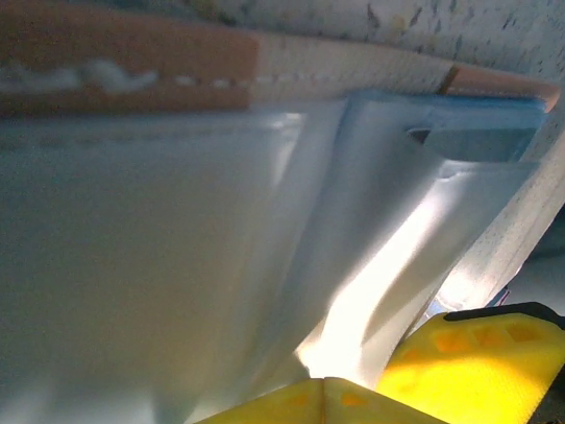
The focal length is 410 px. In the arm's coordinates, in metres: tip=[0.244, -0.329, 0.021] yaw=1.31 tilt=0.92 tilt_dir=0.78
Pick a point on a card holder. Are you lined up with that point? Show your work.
Card holder: at (140, 262)
Where the gripper would land if it went straight down: (299, 379)
Error right in the image ≈ -0.018 m
Error up in the image ≈ 0.058 m
Image right, in the arm's axes = (cos(yaw), sin(yaw)) = (cos(1.31), sin(1.31)) = (0.258, 0.966)
Image up, in the arm's axes = (-sin(yaw), cos(yaw)) = (-0.966, 0.258)
Move = error right * image right + error up * image up = -0.018 * (0.258, 0.966) + 0.058 * (-0.966, 0.258) = (-0.061, -0.002) m
Target = tip + move = (0.244, -0.329) + (-0.061, -0.002) = (0.183, -0.331) m
Distance to move = sqrt((-0.061)^2 + (-0.002)^2) = 0.061 m
Lined up (within 0.02 m)? 0.061 >= 0.02, so no
